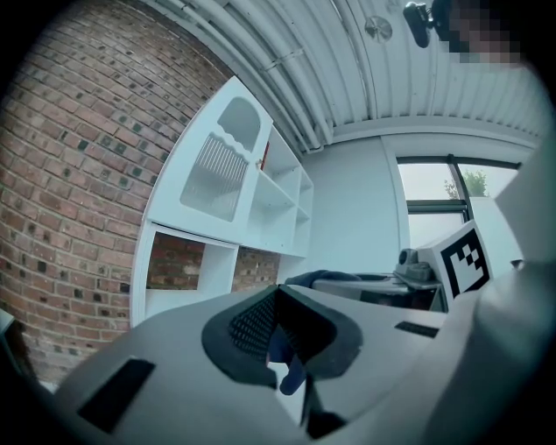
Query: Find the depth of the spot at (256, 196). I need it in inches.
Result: approximately 31.8 inches
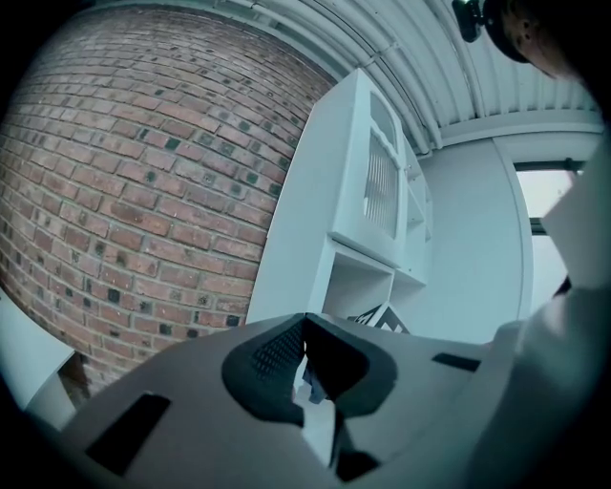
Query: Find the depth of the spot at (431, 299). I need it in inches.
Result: approximately 28.2 inches
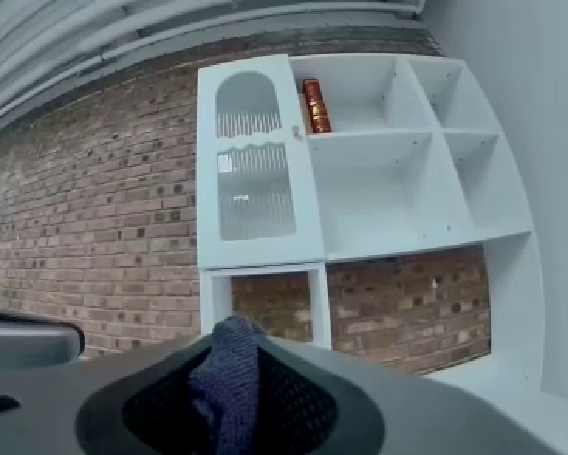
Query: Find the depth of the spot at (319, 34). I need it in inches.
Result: approximately 43.4 inches
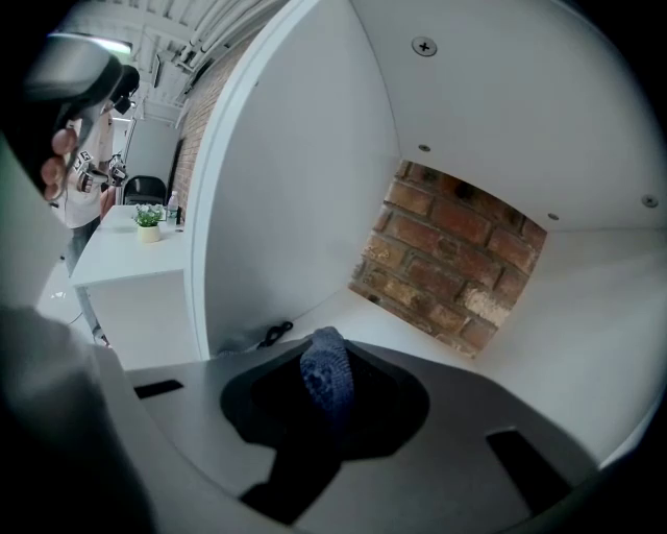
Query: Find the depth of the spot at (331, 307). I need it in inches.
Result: approximately 7.8 inches
